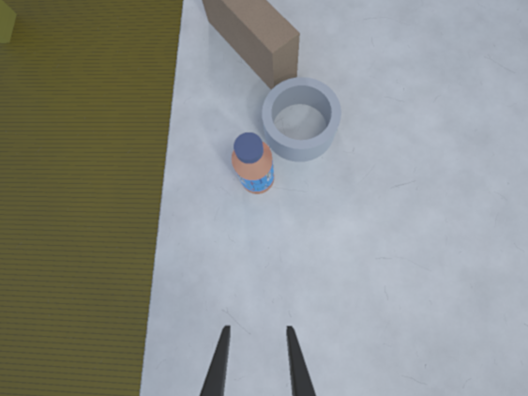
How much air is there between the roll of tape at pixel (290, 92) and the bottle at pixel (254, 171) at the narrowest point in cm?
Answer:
2.0
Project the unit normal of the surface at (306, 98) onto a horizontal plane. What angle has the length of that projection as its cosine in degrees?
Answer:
0
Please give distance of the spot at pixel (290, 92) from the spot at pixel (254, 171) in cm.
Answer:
14.3
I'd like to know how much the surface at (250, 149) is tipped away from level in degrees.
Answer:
0
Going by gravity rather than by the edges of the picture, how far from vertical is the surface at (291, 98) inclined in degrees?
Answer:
0
